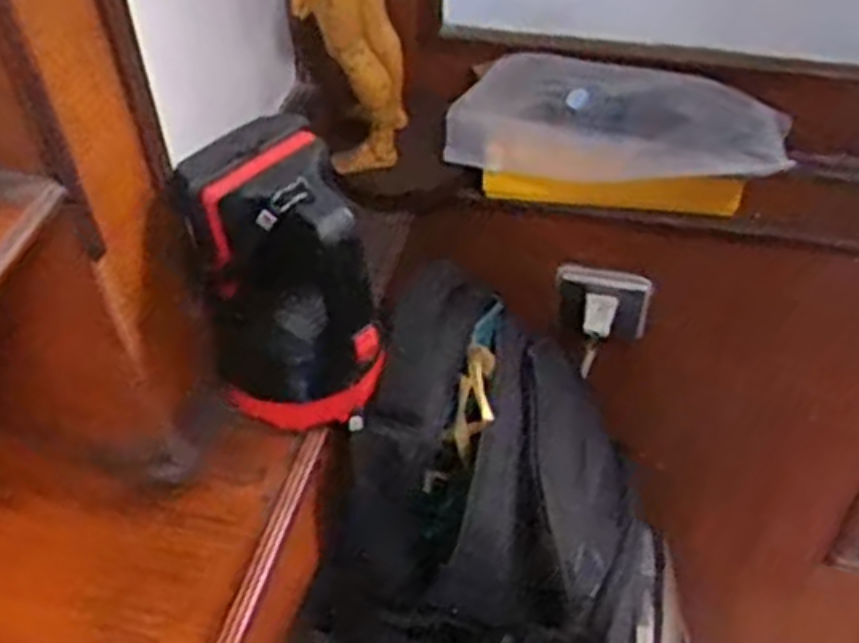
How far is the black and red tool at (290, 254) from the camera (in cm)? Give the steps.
Opposite edges: (243, 123), (324, 425)
Physical size parallel to the image plane ≈ 22.8 cm
Size in pixels = √((324 - 243)² + (425 - 123)²) = 313 px
Focal length ≈ 940 px
Distance from the camera = focal length · physical size / size in pixels = 940 · 22.8 / 313 = 68.5 cm
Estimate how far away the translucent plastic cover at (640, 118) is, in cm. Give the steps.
Opposite edges: (445, 116), (793, 160)
Physical size parallel to the image plane ≈ 32.8 cm
Size in pixels = √((793 - 445)² + (160 - 116)²) = 351 px
Distance from the camera = focal length · physical size / size in pixels = 940 · 32.8 / 351 = 87.8 cm
